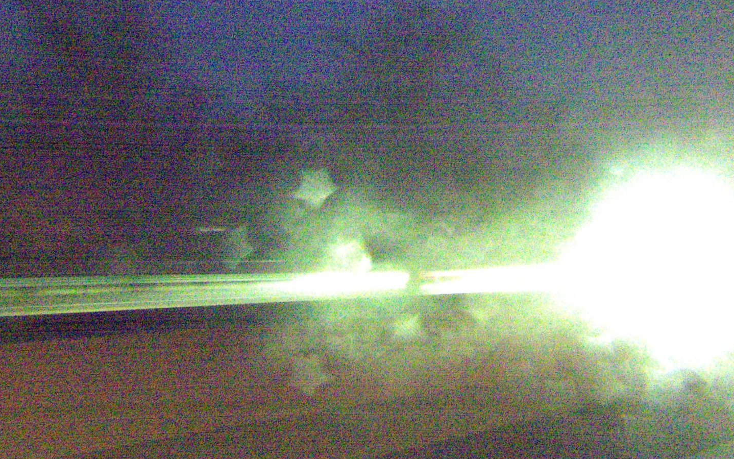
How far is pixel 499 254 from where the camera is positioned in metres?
49.2

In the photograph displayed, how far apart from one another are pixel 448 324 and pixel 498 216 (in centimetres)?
4843

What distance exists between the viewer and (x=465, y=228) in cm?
4129

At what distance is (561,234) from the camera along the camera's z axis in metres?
59.1

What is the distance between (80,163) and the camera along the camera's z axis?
86.4 feet

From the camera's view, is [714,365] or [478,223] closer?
[714,365]

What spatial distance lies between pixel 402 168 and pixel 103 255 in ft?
63.1

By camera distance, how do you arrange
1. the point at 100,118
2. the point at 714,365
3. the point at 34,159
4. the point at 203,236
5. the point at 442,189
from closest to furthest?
the point at 714,365, the point at 34,159, the point at 100,118, the point at 203,236, the point at 442,189

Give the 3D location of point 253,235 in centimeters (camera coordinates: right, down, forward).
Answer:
(-810, 40, 3615)

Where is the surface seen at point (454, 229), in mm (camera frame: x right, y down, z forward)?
(6960, 22, 40069)

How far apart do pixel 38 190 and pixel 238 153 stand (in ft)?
51.0

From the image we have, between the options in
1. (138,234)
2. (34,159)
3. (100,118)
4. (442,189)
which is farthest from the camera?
(442,189)

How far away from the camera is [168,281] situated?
66.9 feet

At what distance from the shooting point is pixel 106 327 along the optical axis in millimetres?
3749

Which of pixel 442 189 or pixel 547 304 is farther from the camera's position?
pixel 442 189

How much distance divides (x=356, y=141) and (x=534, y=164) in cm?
2654

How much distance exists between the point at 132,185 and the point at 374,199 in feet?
49.5

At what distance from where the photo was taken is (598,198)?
4651 centimetres

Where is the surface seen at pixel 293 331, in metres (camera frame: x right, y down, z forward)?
(-0.50, 0.67, 3.41)

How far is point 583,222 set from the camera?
47299 millimetres

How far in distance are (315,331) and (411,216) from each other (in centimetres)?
3381

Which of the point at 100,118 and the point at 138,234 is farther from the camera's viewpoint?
the point at 100,118

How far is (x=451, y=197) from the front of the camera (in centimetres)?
3980
